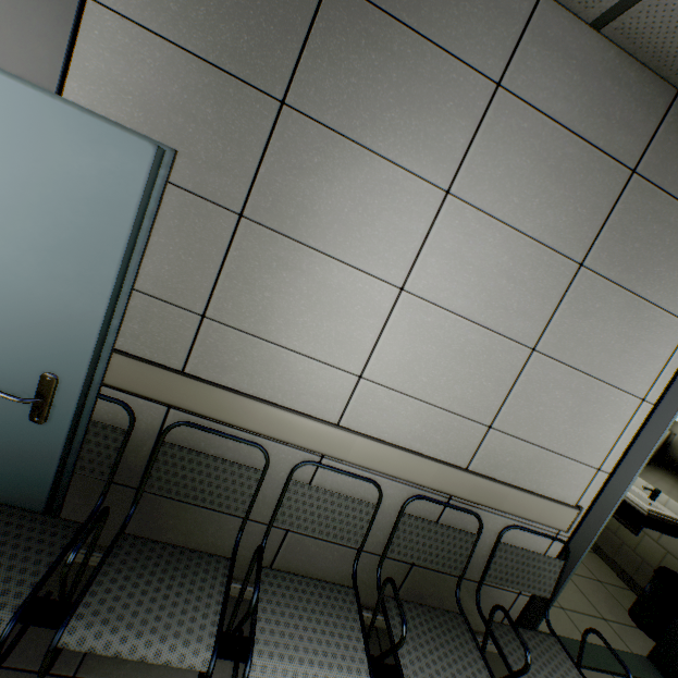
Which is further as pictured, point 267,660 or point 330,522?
point 330,522

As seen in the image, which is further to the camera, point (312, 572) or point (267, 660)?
point (312, 572)

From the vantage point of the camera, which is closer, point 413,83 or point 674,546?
point 413,83

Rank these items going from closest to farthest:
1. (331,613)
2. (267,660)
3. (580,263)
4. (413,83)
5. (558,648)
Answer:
1. (267,660)
2. (413,83)
3. (331,613)
4. (580,263)
5. (558,648)

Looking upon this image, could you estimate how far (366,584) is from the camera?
213cm

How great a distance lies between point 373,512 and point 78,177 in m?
2.00

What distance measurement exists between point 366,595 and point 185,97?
277 centimetres

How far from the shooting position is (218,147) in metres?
1.45

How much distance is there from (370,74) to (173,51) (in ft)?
2.57

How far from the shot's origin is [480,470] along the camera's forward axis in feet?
6.64

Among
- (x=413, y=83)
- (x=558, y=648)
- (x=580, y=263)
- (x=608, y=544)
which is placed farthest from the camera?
(x=608, y=544)

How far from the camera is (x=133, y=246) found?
1339 millimetres

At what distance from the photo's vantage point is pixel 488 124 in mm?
1559

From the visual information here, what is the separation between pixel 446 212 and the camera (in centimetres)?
163

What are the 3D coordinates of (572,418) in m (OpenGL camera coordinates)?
(1.35, -0.46, -2.01)

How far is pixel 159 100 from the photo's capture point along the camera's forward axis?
1380 mm

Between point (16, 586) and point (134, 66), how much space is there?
1953mm

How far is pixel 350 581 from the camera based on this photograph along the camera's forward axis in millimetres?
2108

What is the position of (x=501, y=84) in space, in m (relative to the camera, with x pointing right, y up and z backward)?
(0.71, 1.12, -1.52)

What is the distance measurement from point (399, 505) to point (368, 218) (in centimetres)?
159

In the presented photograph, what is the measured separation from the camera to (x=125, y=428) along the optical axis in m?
1.70

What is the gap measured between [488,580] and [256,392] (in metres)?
1.79

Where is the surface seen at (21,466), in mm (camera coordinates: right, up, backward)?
(-1335, -534, -1465)
